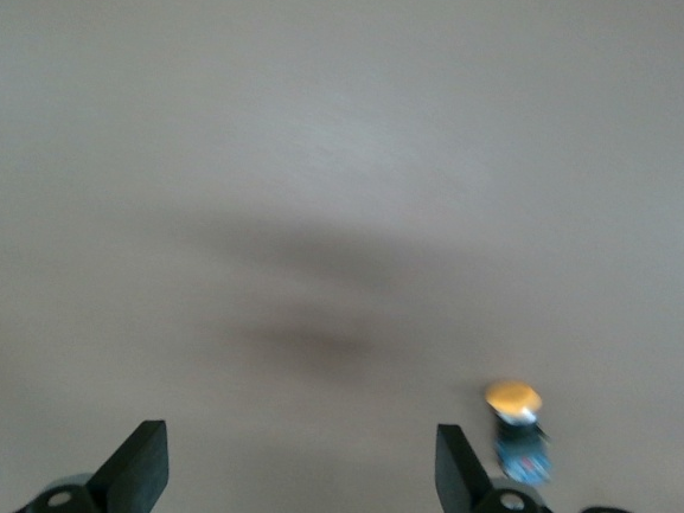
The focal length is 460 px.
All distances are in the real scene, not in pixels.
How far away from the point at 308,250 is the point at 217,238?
0.077 meters

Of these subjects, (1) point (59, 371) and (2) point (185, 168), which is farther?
(1) point (59, 371)

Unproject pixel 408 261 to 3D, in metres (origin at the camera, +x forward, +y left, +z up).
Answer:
(0.384, -0.055, -0.004)

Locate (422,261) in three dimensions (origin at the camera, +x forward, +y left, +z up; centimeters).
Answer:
(38.4, -6.7, -0.4)

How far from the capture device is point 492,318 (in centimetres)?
39.0

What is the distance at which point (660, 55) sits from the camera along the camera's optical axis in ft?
1.174

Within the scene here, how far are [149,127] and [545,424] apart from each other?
1.389ft

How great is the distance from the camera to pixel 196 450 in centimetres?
41.2

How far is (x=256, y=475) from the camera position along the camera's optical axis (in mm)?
415

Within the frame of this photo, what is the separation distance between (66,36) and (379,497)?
47.4cm

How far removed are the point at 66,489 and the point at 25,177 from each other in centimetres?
35.8

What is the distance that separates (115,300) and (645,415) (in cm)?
47.5

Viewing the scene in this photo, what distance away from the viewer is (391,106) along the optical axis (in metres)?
0.366

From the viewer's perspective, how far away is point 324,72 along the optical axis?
0.363m

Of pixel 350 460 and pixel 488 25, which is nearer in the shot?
pixel 488 25

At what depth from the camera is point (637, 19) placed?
0.355 m

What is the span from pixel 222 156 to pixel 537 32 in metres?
0.265

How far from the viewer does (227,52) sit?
1.187 feet

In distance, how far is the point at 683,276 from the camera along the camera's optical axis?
38.2 cm

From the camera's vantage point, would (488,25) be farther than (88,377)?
No

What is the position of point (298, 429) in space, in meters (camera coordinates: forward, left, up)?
(0.408, 0.040, -0.156)
